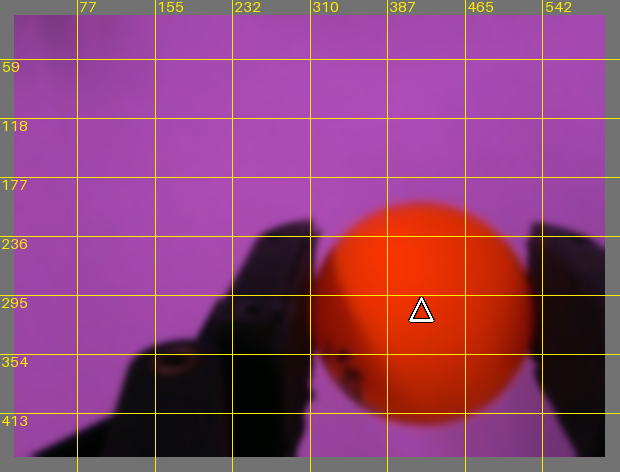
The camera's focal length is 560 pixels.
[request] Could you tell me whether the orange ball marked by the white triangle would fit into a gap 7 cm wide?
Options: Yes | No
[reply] Yes
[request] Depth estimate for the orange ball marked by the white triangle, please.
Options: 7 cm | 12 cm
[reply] 7 cm
